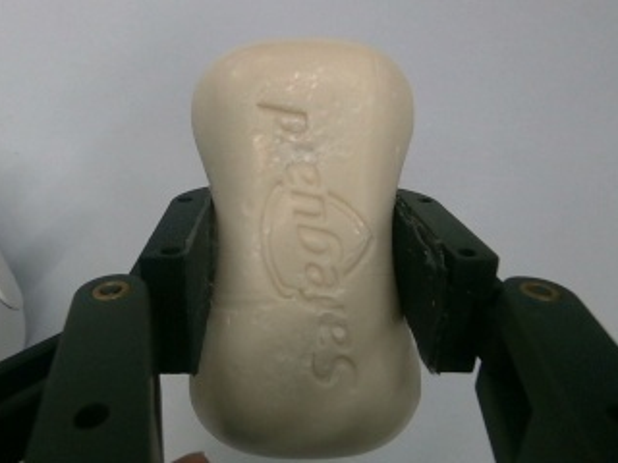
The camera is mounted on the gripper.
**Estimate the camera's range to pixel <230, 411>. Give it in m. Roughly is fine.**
About 0.08 m

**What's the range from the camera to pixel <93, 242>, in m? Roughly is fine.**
About 0.20 m

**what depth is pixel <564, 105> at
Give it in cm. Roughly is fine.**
About 24 cm

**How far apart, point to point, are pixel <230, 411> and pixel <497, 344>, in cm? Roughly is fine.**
About 5 cm

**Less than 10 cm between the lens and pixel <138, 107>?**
No

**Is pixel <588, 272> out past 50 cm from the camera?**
No

